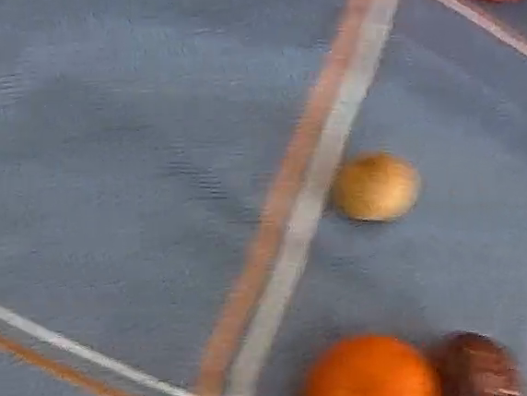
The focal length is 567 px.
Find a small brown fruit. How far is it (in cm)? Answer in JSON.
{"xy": [374, 187], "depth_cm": 18.5}
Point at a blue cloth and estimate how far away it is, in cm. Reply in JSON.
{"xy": [45, 102], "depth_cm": 18.4}
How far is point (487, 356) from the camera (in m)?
0.152
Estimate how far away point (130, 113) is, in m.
0.189
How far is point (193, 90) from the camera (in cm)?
19.8
